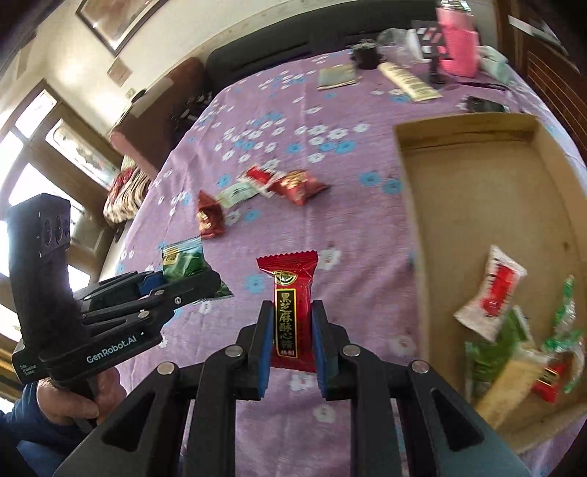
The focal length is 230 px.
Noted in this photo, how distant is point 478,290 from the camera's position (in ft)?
0.436

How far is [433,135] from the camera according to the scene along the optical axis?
182mm

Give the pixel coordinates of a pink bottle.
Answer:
[458, 40]

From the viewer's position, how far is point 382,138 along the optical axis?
25.2 cm

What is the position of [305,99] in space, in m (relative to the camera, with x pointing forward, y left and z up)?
(0.364, -0.025, 0.284)

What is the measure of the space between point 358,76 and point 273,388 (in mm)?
527

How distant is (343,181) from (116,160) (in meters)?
3.586

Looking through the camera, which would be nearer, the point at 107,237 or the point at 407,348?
the point at 407,348

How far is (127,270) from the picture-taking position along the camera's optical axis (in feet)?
1.181

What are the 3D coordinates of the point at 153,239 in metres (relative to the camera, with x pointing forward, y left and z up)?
(0.362, 0.258, 0.016)

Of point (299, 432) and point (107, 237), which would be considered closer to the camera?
point (299, 432)

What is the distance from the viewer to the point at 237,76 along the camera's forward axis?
1.229m

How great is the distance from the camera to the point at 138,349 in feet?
0.293

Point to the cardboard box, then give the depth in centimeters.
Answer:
(469, 205), 15.9 centimeters

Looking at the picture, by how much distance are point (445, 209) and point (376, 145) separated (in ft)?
0.422

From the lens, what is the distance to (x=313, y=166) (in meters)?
0.275

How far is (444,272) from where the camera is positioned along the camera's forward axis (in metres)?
0.154

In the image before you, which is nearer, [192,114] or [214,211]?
[214,211]

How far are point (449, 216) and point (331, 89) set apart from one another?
33.8 cm

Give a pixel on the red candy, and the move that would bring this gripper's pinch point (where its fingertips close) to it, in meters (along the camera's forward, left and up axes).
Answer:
(291, 312), offset (-0.015, 0.002, 0.003)
